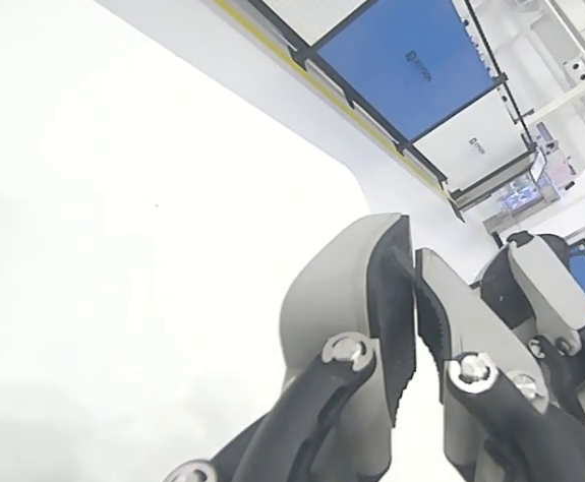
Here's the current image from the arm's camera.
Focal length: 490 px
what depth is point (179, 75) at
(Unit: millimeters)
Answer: Estimated at 522 mm.
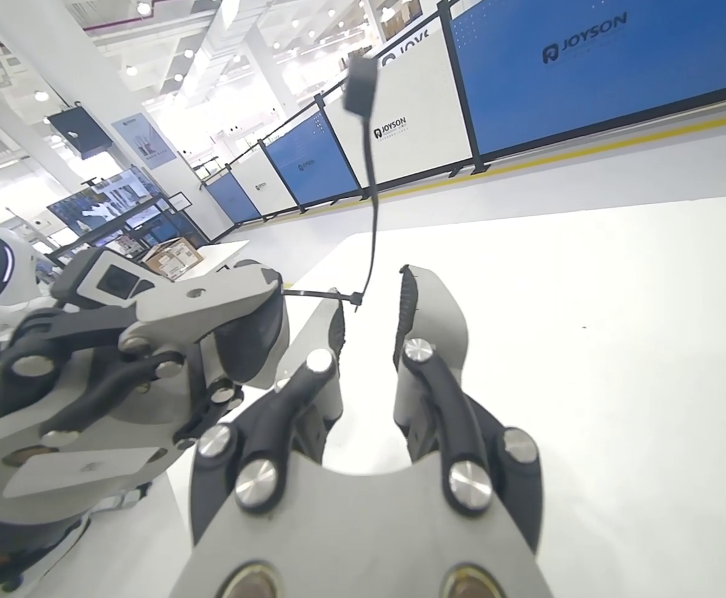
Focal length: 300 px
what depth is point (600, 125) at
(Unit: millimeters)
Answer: Estimated at 1746 mm.
